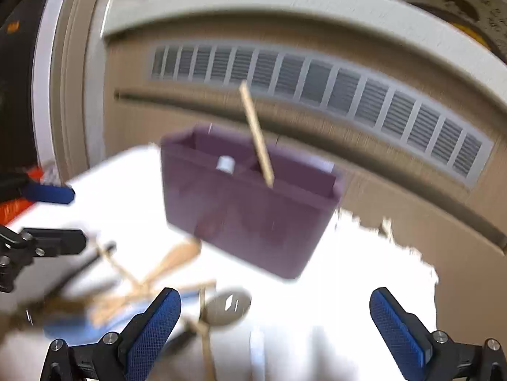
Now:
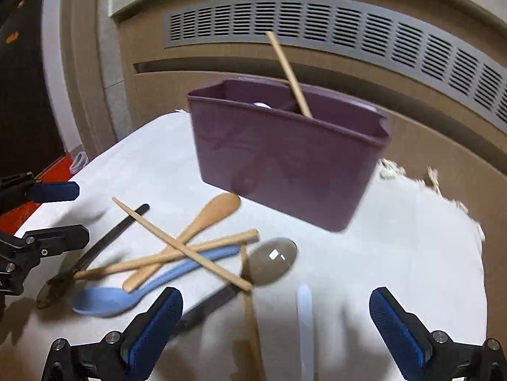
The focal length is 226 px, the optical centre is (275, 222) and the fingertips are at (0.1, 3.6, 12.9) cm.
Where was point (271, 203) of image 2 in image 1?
[231, 249]
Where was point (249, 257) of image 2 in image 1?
[206, 304]
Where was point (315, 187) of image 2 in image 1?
[270, 241]
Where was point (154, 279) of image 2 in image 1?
[120, 315]
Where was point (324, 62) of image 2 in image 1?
[290, 116]
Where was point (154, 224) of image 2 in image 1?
[120, 263]
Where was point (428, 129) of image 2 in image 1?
[385, 182]
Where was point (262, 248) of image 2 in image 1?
[218, 297]
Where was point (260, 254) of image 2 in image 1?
[216, 302]
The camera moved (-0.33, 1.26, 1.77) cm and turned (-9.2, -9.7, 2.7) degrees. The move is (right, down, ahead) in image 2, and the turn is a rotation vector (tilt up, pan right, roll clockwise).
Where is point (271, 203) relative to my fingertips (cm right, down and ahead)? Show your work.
In image 1: (231, 249)
Lens distortion: too large to triangulate
Estimated depth ≈ 22.1 cm
Right of the camera = (x - centre x) · depth / focal length = (271 - 275) · 22.1 / 226 = -0.4 cm
Down from the camera = (y - centre y) · depth / focal length = (203 - 222) · 22.1 / 226 = -1.9 cm
From the fingertips = (right, down, depth) - fingertips = (-0.4, -1.9, 22.1) - (0.1, 3.6, 12.9) = (-0.5, -5.5, 9.2) cm
Is that point where the fingertips would close? no
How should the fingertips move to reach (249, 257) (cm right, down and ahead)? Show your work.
In image 1: (206, 304)
Lens distortion: small
With the camera's turn undone = (206, 304) rotated by (9.2, 9.7, -2.7) degrees = (251, 265)
Disparity in y = 265 - 257 = 8 px, too small to triangulate
Estimated depth ≈ 17.8 cm
Right of the camera = (x - centre x) · depth / focal length = (249 - 275) · 17.8 / 226 = -2.0 cm
Down from the camera = (y - centre y) · depth / focal length = (257 - 222) · 17.8 / 226 = 2.8 cm
From the fingertips = (right, down, depth) - fingertips = (-2.0, 2.8, 17.8) - (0.1, 3.6, 12.9) = (-2.1, -0.8, 4.9) cm
Is that point where the fingertips would close? no
